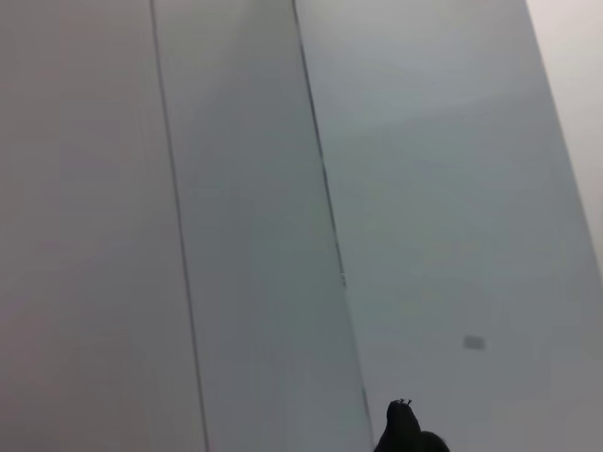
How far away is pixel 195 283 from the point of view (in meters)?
0.660

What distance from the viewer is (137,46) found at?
2.205 ft

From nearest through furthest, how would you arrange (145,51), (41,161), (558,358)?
(41,161)
(145,51)
(558,358)

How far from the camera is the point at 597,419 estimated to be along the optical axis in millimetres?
815

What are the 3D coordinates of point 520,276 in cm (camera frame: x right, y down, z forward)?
(34.2, 7.2, 87.7)

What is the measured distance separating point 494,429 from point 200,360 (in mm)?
483

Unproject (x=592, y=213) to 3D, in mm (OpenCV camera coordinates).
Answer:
(761, -40, 1486)

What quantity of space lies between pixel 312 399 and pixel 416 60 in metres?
0.582

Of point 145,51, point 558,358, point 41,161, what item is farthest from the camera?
point 558,358

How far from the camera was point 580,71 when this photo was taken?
145.9cm

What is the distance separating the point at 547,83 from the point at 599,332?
1.262 ft

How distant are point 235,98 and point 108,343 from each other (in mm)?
418

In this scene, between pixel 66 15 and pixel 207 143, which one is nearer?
pixel 66 15

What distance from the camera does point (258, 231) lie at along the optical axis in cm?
79.5

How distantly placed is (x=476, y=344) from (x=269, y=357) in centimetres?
34.2

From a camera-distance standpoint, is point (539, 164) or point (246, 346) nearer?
point (246, 346)

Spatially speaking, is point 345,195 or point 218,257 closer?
point 218,257

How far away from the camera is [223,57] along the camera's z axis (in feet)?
2.718

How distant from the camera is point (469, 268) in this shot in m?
0.905

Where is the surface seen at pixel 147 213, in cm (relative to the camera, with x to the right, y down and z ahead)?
(-16.1, -1.7, 62.5)

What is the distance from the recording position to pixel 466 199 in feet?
3.022

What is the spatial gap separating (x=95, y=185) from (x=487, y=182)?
60.6cm

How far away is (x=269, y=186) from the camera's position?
2.789 ft
